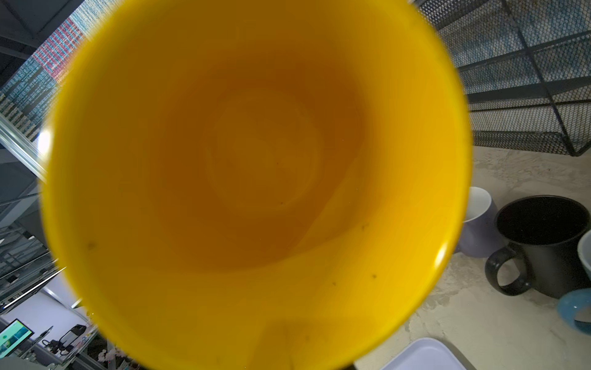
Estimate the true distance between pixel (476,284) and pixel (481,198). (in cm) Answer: about 13.1 centimetres
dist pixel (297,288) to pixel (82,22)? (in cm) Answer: about 85.3 centimetres
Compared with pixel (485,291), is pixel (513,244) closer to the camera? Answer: yep
